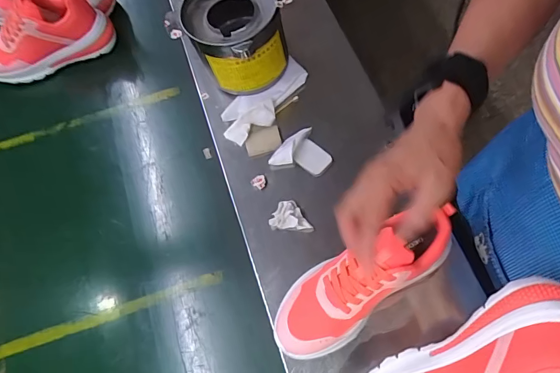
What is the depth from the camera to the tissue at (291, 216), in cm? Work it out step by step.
Opposite edges: (269, 225), (312, 225)
Actual span across the view: about 6.1 cm
Span in the image = 312 - 269 = 43 px
Focal length: about 390 px
Depth = focal length * actual span / span in the image = 390 * 6.1 / 43 = 55.3 cm
